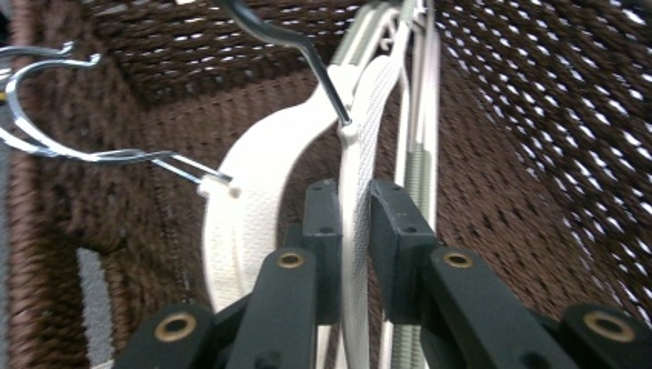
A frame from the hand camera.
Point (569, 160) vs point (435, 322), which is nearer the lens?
point (435, 322)
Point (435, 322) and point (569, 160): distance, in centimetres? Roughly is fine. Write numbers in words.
twenty centimetres
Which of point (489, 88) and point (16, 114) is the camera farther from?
point (489, 88)
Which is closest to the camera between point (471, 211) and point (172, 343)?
point (172, 343)
